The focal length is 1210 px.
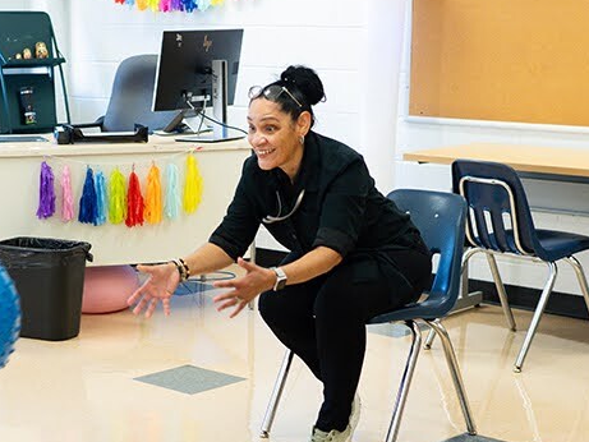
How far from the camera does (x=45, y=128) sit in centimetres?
695

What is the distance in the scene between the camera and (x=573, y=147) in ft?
17.6

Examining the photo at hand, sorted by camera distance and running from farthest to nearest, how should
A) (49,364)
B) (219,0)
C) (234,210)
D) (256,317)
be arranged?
1. (219,0)
2. (256,317)
3. (49,364)
4. (234,210)

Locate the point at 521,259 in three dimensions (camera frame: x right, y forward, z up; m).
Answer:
(1.04, 5.61, -0.18)

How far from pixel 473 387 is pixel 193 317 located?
4.86ft

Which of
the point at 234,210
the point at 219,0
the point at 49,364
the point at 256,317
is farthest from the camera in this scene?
the point at 219,0

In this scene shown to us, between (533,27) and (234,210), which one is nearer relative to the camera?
(234,210)

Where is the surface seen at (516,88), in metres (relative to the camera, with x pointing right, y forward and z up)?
(1.00, 5.50, 0.59)

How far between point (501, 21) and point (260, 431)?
2.57m

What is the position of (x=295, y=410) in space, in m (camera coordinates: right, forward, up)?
(0.00, 3.99, -0.62)

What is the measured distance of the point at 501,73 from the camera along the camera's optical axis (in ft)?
18.2

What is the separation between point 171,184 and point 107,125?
0.82 m

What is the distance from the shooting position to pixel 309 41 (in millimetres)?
6214

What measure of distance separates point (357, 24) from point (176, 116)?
109 centimetres

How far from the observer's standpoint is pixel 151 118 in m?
6.00

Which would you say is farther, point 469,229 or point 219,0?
point 219,0

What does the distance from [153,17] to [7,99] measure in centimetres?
95

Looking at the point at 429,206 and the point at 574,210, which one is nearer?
the point at 429,206

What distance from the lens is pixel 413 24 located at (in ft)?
19.1

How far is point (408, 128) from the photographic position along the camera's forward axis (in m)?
5.91

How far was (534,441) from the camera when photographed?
12.3ft

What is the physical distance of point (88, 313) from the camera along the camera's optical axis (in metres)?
5.32

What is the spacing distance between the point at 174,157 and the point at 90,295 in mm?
709
